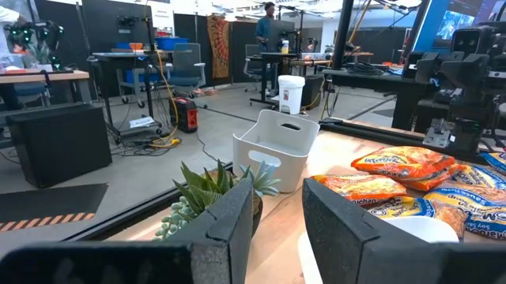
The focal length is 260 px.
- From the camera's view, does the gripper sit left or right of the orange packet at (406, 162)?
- Left
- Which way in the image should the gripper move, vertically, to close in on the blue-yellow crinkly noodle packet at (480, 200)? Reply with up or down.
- Down
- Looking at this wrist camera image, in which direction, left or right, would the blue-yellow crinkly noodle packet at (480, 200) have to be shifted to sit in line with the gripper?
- Left
